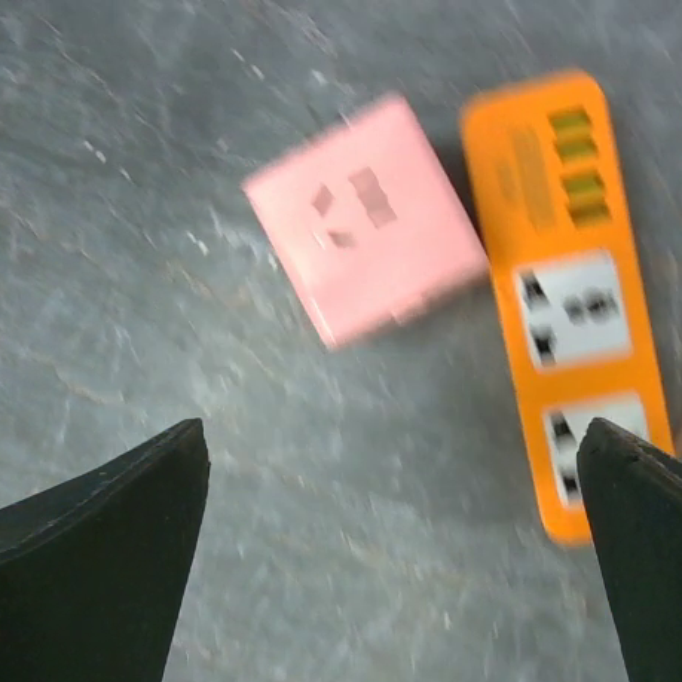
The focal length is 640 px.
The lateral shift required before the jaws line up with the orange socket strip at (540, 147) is 1.9 inches to the right.
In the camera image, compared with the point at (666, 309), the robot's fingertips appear lower.
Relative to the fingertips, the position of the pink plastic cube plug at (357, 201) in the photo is higher.
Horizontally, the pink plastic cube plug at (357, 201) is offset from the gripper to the left.
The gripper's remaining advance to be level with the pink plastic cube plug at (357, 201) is 3.2 inches.
